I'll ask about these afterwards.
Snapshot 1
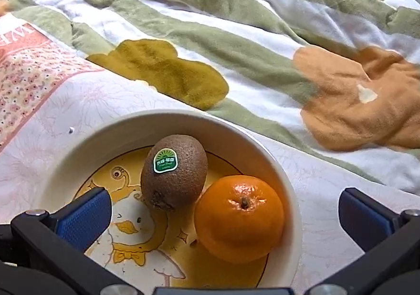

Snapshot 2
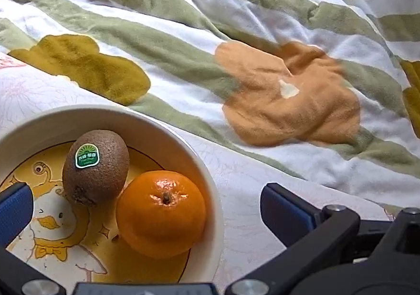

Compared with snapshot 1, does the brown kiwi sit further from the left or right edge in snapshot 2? right
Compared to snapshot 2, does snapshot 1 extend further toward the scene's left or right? left
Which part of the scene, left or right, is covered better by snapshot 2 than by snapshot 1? right
